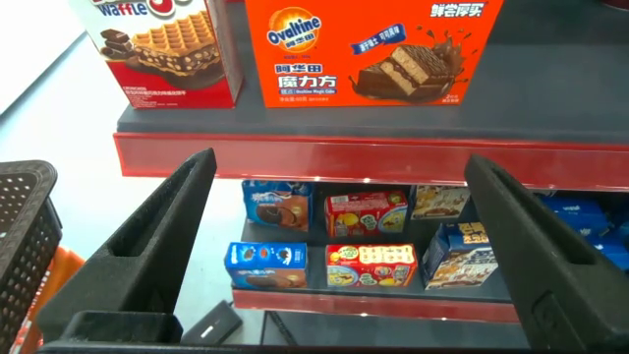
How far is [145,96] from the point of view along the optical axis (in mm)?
284

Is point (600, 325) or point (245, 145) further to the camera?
point (245, 145)

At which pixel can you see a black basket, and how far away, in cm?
[25, 226], 27.5 cm

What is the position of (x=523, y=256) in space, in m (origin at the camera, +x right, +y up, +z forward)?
(0.061, -0.021, 0.091)

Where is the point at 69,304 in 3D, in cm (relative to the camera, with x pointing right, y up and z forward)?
(-5.1, -2.5, 6.7)

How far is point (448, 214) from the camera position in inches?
25.19

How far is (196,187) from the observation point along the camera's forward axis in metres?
0.110

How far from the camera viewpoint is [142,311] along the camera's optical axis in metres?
0.076

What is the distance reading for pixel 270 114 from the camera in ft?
0.906

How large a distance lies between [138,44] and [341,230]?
0.464 meters

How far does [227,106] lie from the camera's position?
11.21 inches

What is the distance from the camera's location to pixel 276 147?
0.268 m

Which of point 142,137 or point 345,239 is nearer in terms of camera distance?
point 142,137

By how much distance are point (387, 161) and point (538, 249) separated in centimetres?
18.2

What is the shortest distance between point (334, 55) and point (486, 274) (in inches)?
18.20

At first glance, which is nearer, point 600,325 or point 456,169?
point 600,325

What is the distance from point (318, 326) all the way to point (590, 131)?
0.685 meters

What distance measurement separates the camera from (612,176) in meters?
0.253
